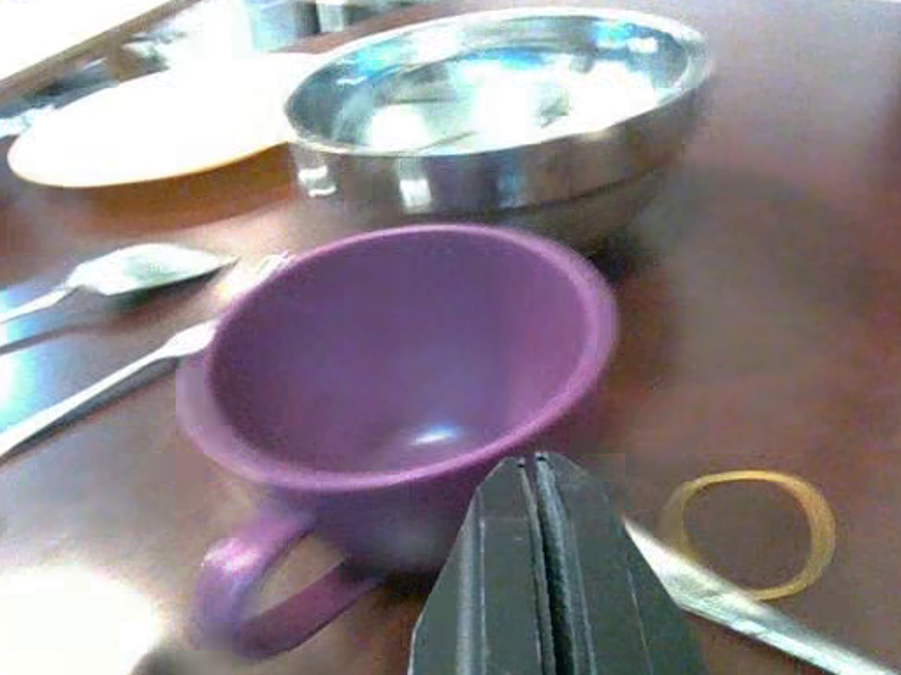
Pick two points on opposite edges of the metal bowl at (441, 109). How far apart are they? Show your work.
Actual size ≈ 16.1 cm
Edge pixels: (293, 91), (686, 140)
Size in the image = √((686 - 293)² + (140 - 91)²) = 396 px
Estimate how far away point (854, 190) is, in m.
0.332
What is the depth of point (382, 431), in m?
0.219
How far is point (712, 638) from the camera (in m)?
0.166
